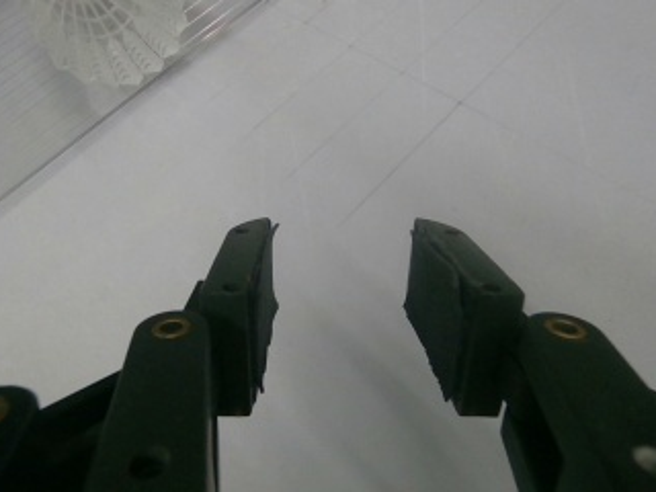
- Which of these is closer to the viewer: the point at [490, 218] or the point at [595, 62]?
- The point at [490, 218].
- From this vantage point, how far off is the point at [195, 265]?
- 16.6 cm.
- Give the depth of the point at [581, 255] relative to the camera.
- 15.0 cm.
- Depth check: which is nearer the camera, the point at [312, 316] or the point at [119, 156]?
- The point at [312, 316].
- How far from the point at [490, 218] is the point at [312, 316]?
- 7.2 cm.
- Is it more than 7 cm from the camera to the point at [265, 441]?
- Yep.
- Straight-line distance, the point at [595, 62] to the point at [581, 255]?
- 9.0 cm.
